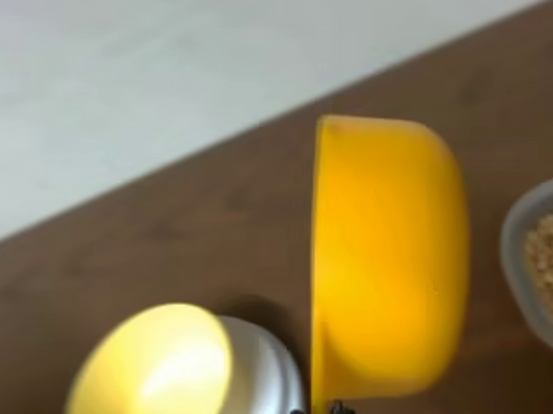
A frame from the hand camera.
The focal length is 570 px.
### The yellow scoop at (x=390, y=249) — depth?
That's 94 millimetres.

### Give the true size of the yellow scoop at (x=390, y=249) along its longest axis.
That's around 52 millimetres.

